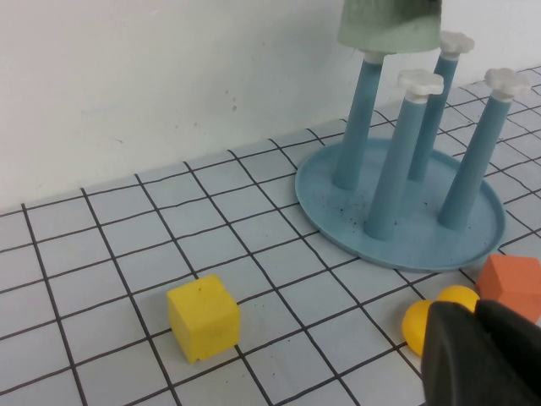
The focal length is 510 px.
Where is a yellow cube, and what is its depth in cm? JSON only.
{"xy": [204, 310], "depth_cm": 33.6}
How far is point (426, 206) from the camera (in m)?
0.485
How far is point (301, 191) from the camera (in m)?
0.493
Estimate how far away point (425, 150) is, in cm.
49.3
